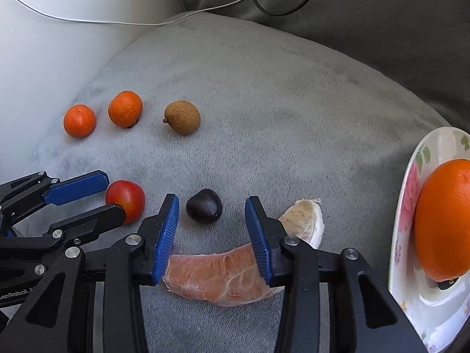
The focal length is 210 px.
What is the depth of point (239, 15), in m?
0.254
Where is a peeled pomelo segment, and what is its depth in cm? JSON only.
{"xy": [228, 277], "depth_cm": 9.9}
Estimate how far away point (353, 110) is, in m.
0.141
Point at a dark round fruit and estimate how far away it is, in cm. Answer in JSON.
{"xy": [204, 210], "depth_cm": 12.8}
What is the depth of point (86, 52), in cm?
25.1
